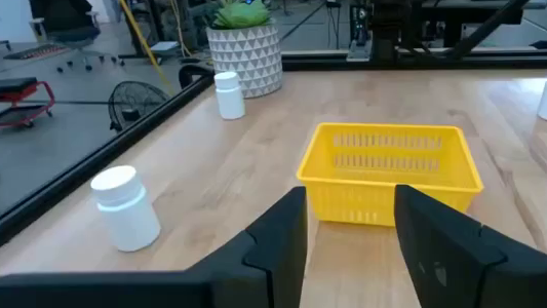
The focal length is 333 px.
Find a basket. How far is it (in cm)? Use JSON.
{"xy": [390, 172], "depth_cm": 37.2}
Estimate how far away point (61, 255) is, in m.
0.30
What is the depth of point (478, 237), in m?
0.07
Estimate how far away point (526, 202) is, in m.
0.33
